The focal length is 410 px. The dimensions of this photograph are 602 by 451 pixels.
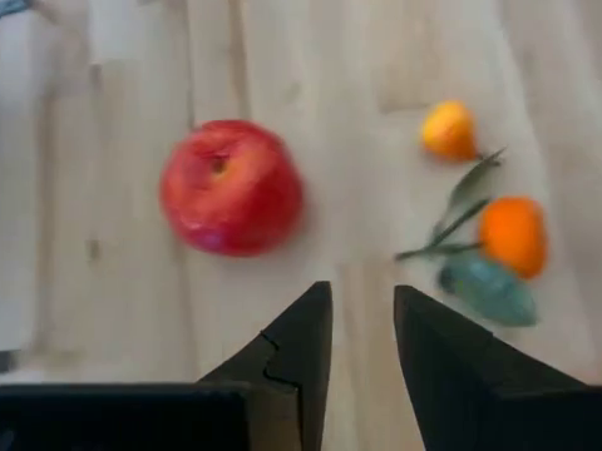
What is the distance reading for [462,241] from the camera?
237mm

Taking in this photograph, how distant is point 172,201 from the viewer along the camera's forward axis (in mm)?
214

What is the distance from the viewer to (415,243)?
0.802 ft

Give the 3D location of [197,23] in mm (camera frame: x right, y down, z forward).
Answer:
(-80, -158, 321)

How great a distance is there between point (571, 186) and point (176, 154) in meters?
0.227

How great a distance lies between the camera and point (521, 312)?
7.66 inches

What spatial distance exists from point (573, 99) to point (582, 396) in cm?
26.2

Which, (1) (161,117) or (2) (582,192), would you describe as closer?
(2) (582,192)

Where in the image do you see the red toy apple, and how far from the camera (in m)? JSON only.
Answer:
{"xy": [230, 188], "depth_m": 0.205}

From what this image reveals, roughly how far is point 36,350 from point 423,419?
30.5 centimetres

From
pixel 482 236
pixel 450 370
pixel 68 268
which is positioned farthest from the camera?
pixel 68 268

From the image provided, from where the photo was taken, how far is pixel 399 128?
0.860 feet

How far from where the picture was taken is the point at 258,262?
26.7 cm

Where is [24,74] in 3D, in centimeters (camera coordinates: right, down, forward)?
(-23.2, -12.7, 35.5)

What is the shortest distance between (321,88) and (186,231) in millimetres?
142

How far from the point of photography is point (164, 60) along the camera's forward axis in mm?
321

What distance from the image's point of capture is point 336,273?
0.253m

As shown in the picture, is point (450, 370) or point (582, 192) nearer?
point (450, 370)
